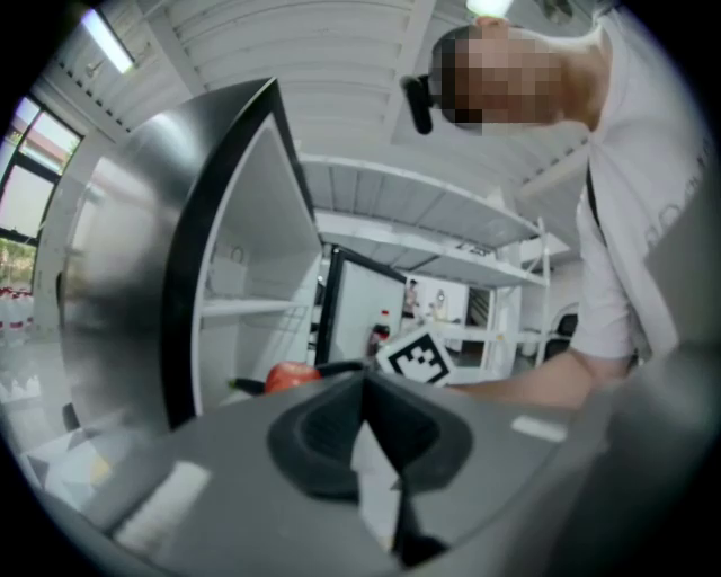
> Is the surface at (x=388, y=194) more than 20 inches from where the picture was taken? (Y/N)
Y.
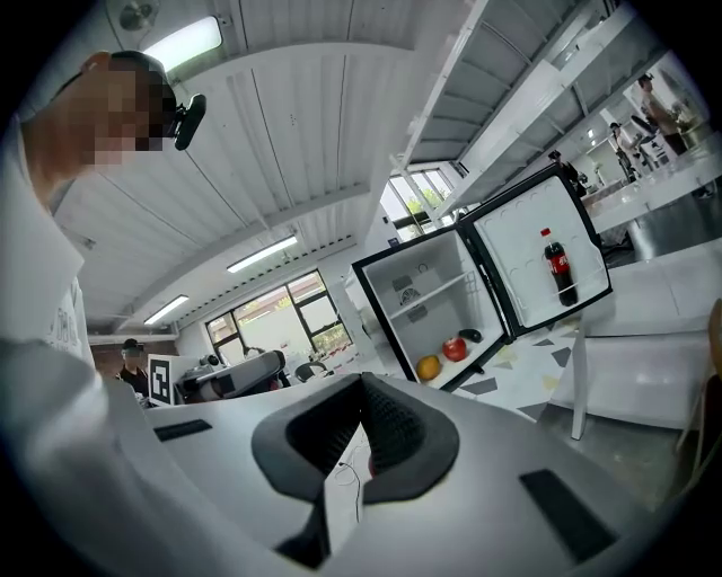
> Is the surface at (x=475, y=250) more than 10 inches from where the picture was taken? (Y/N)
Y.
